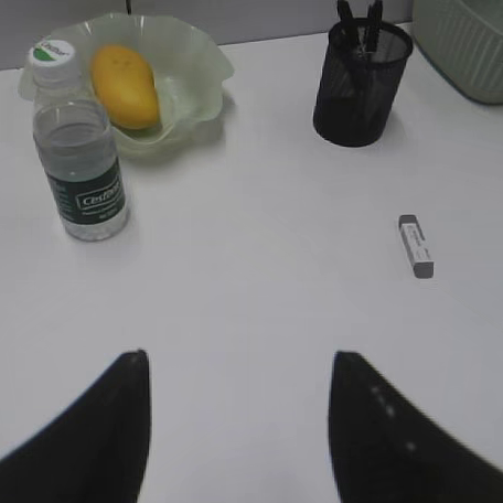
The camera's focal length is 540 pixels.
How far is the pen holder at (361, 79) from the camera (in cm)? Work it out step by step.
Actual size ≈ 7.5 cm
Opposite edges: (321, 75), (396, 90)
Size in pixels = √((396 - 321)² + (90 - 75)²) = 76 px
Depth = focal length × actual size / size in pixels = 540 × 7.5 / 76 = 53.3 cm
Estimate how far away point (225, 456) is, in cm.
36.7
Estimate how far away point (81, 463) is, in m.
0.076
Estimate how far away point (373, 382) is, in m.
0.101
